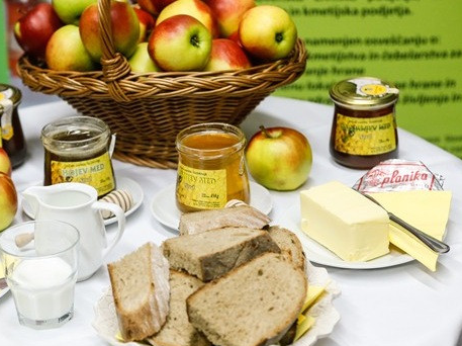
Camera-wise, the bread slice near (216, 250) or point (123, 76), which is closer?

Should be the bread slice near (216, 250).

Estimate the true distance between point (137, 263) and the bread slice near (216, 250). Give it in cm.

They're about 8.0 cm apart.

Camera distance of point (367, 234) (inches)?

Approximately 51.4 in.

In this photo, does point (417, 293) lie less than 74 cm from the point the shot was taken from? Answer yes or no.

no

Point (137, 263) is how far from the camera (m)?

I'd say 1.242 m.

